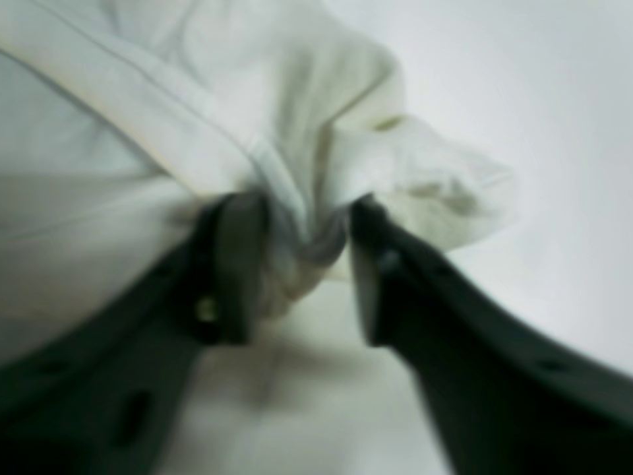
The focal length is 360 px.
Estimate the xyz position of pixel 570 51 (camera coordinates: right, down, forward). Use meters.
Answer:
(0.127, -0.094, 0.185)

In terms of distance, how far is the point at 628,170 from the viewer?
183mm

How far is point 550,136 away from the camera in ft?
0.593

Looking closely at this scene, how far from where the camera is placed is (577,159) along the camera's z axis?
0.181 m

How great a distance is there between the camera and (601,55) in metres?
0.186

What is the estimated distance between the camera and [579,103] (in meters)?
0.183

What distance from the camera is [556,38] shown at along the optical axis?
0.185 m

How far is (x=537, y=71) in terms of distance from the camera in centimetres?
18.3

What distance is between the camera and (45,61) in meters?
0.113

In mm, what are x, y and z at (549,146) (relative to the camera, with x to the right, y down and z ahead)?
(114, -44, 180)

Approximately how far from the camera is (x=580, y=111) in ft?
0.601

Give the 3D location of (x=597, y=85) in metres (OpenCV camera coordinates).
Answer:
(0.141, -0.076, 0.185)
